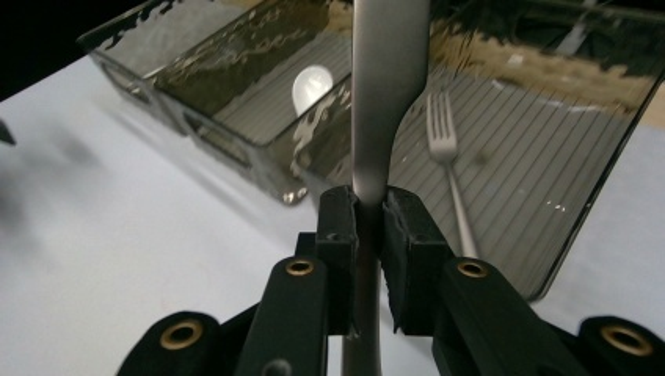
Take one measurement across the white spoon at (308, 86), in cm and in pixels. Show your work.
Physical size ≈ 4.9 cm
Opposite edges: (293, 99), (328, 69)
Size in the image = √((328 - 293)² + (99 - 69)²) = 46 px
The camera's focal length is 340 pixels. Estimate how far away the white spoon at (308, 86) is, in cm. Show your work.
Depth = focal length × physical size / size in the image = 340 × 4.9 / 46 = 36.2 cm
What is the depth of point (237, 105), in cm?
38.3
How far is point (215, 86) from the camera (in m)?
0.365
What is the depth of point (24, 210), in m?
0.342
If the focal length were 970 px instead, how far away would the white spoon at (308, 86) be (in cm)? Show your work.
Depth = focal length × physical size / size in the image = 970 × 4.9 / 46 = 103.3 cm
